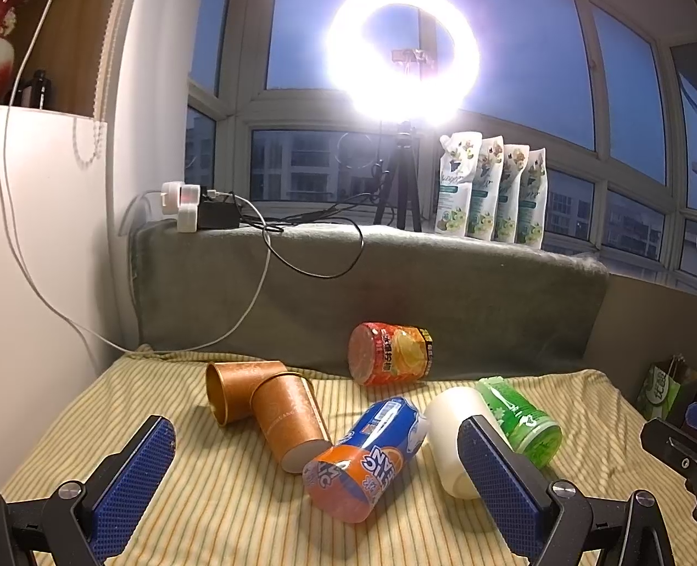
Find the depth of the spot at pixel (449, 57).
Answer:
Estimated at 109.3 cm.
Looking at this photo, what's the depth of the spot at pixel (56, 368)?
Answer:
32.3 cm.
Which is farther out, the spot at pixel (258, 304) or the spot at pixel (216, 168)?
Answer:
The spot at pixel (216, 168) lies farther out.
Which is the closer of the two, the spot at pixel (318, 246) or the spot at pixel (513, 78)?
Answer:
The nearer one is the spot at pixel (318, 246).
